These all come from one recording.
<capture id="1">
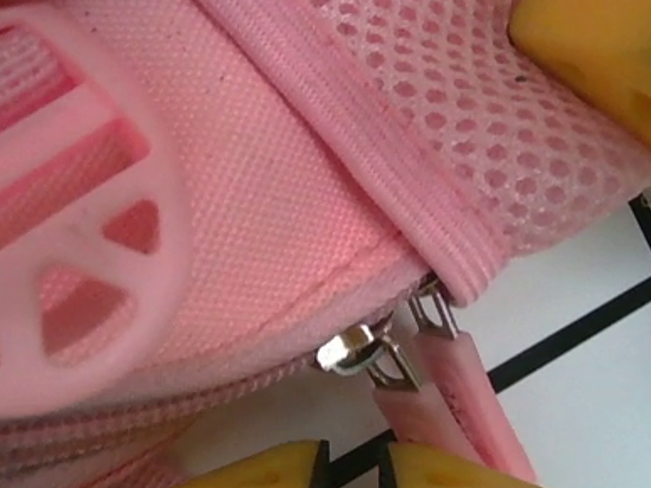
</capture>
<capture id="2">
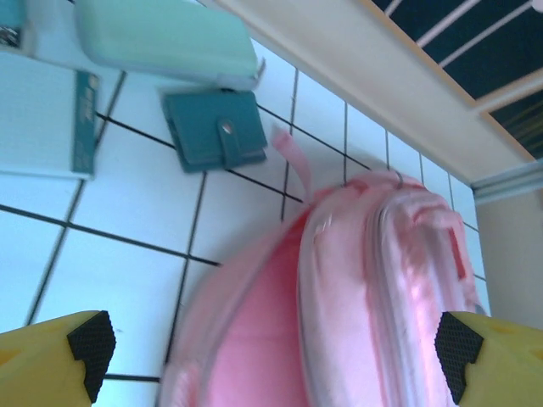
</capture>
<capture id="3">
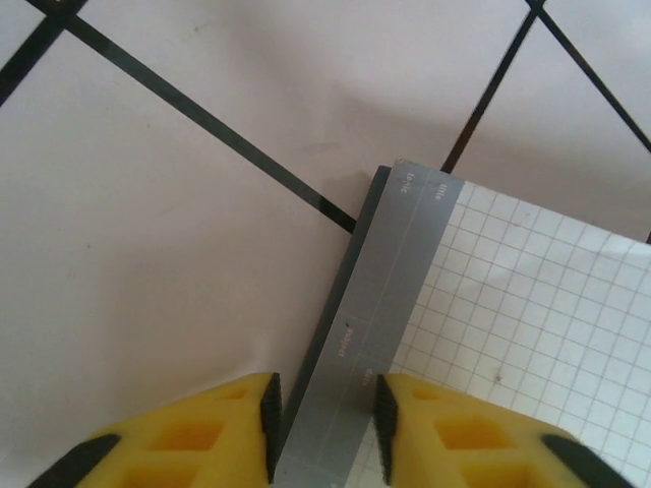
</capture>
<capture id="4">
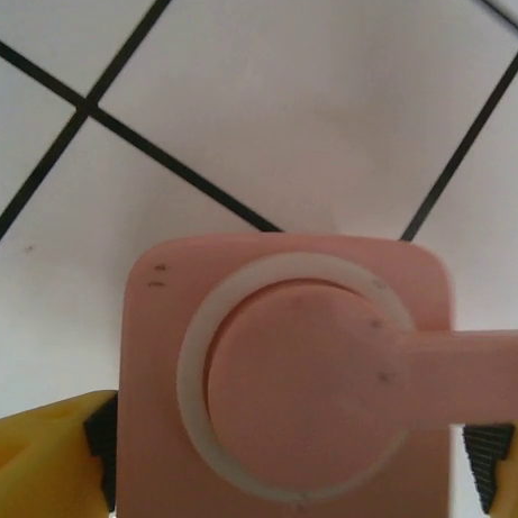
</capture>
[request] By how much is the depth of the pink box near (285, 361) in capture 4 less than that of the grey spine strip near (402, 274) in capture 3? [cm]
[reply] 3.8cm
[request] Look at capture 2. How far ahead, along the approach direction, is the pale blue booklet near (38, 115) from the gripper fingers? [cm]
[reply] about 19.2cm
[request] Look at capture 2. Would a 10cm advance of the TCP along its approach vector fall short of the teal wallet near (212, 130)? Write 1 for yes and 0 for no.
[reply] 1
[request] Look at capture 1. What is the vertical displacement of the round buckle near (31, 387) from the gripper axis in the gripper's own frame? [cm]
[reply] 4.0cm up
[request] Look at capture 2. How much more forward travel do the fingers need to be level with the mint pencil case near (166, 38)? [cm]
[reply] about 26.8cm
